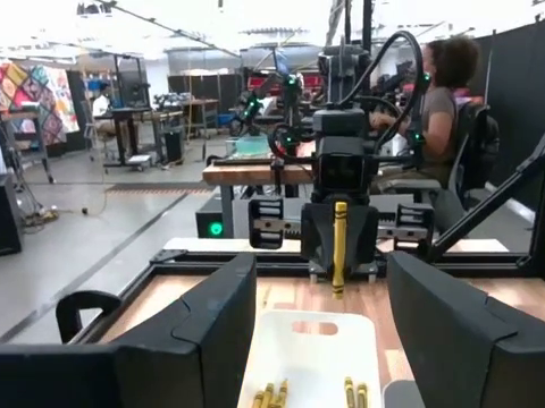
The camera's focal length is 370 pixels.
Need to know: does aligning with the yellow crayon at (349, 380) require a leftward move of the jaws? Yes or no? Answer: No
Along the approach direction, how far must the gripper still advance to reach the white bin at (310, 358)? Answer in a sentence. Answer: That'd be 26.6 cm.
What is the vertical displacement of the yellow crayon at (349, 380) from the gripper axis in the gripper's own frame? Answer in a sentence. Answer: It's 29.0 cm down.
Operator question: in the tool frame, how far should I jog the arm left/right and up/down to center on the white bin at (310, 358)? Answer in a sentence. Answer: It's 1.2 cm right and 27.6 cm down.
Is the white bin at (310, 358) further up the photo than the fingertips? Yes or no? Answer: No.
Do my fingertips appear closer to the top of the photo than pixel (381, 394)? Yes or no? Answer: Yes.
